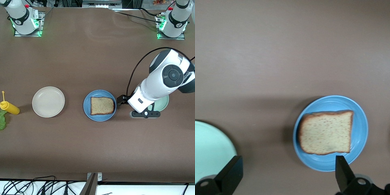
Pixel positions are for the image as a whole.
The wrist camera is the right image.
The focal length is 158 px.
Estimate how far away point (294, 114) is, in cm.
38.8
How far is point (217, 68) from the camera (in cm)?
33.6
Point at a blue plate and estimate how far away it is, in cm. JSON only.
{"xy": [361, 124], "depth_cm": 41.7}
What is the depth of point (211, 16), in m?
0.320
